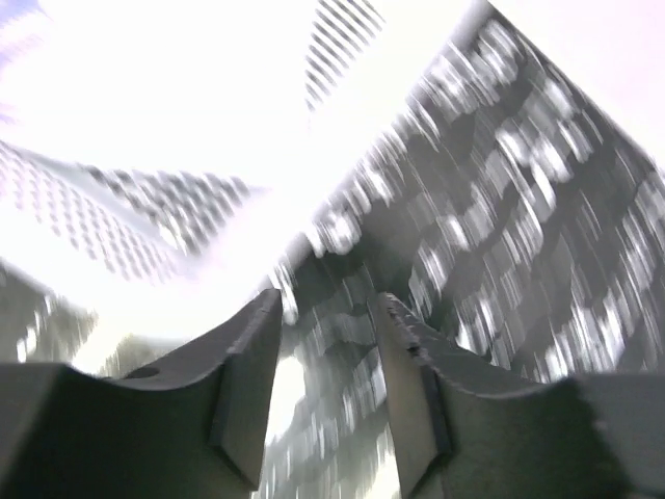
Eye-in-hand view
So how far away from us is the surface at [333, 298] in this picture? I'd estimate 323 millimetres.
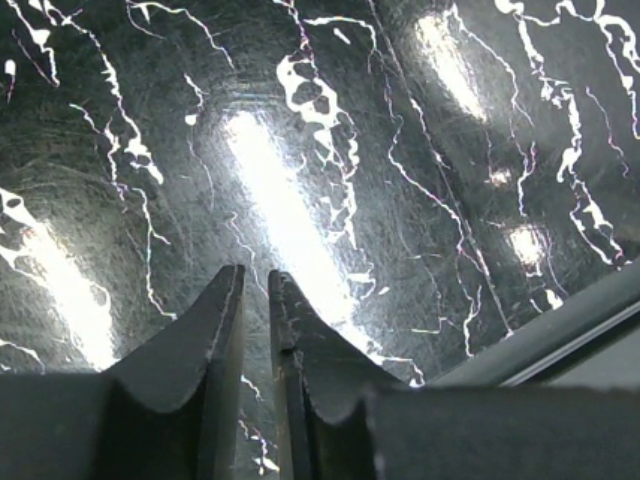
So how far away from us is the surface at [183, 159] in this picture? I'd estimate 293 millimetres.
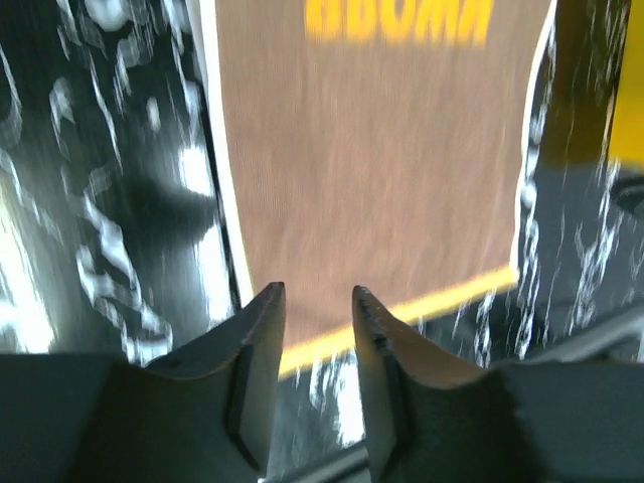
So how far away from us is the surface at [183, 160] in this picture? I'd estimate 205 millimetres.
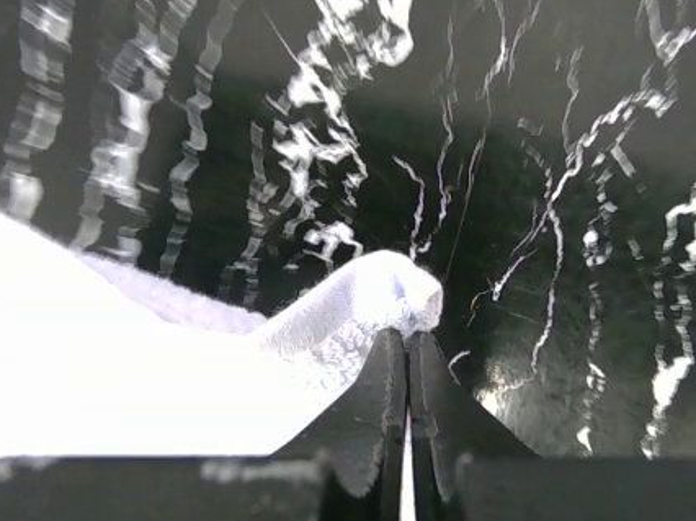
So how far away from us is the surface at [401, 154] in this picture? I'd estimate 349 millimetres.
